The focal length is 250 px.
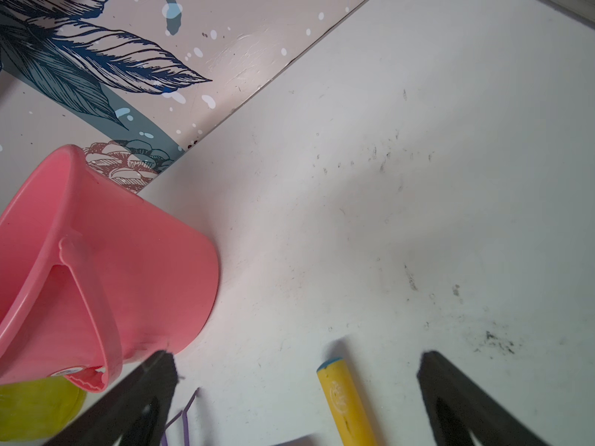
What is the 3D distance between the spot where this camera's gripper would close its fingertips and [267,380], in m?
0.185

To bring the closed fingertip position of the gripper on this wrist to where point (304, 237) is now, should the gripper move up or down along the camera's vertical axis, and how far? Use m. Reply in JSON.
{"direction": "up", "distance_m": 0.034}

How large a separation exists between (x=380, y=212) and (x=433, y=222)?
0.048 metres

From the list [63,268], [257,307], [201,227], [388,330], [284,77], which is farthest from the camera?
[284,77]

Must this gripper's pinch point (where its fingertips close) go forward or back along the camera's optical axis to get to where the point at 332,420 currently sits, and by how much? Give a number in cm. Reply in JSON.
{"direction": "forward", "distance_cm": 11.6}

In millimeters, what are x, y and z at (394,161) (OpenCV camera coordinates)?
(102, -60, 263)

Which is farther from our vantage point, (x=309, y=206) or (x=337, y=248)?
(x=309, y=206)

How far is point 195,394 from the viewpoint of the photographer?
28.4 cm

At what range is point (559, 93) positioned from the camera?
208 mm

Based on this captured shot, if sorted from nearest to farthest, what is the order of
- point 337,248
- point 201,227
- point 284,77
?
point 337,248 → point 201,227 → point 284,77

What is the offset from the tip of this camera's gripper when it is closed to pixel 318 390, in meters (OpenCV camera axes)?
(0.019, 0.089, 0.129)

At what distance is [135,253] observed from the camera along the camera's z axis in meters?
0.221

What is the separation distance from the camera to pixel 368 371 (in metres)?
0.210

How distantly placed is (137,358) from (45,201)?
19.8 centimetres

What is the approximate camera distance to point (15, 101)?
1.354 ft

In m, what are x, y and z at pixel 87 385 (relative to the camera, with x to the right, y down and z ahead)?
(-0.199, 0.144, 0.238)

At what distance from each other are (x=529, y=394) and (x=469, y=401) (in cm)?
14.8

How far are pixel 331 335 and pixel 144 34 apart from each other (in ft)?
1.612

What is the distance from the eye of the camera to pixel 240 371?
0.882 feet

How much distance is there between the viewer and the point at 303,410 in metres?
0.225

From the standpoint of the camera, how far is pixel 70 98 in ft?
1.408

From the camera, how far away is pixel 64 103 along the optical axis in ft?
1.423

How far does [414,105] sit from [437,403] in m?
0.272

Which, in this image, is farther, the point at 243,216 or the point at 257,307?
the point at 243,216

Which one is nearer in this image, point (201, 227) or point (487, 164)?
point (487, 164)

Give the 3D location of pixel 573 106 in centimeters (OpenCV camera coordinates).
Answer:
(22.3, -8.7, 20.0)

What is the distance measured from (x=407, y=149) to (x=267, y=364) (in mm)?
252
